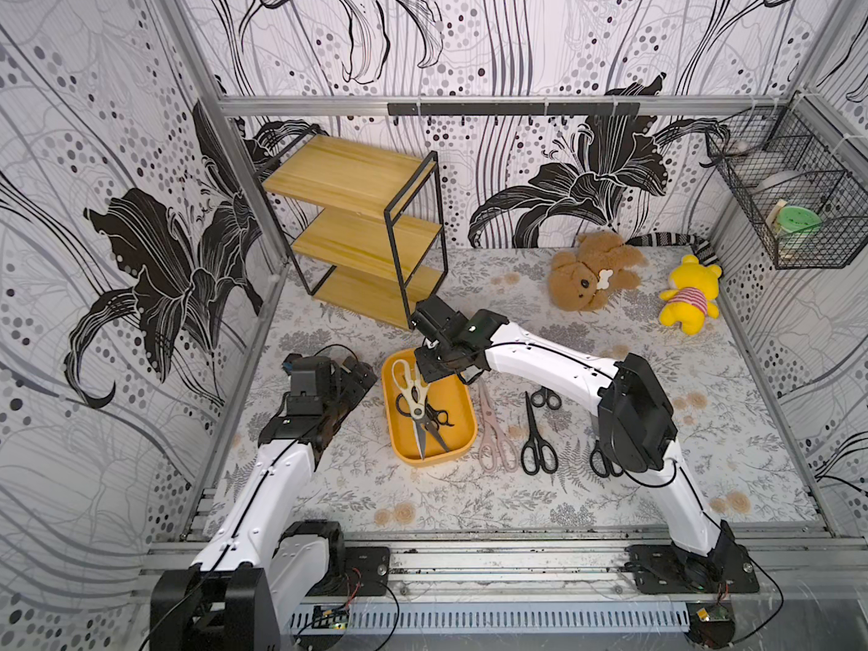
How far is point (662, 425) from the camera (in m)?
0.569
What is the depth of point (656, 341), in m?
1.051
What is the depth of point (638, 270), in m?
1.192
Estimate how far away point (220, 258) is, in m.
0.990
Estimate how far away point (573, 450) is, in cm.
88.7
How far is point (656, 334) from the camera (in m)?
1.065
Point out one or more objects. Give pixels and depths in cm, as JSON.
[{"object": "large black scissors", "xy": [537, 455], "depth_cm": 87.7}, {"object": "wooden three-tier shelf", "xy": [355, 227], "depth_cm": 104.4}, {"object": "yellow plush bear", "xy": [692, 295], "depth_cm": 102.8}, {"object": "brown teddy bear", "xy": [582, 281], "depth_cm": 103.2}]
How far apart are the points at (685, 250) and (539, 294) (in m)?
0.440
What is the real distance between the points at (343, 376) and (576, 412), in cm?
48.0
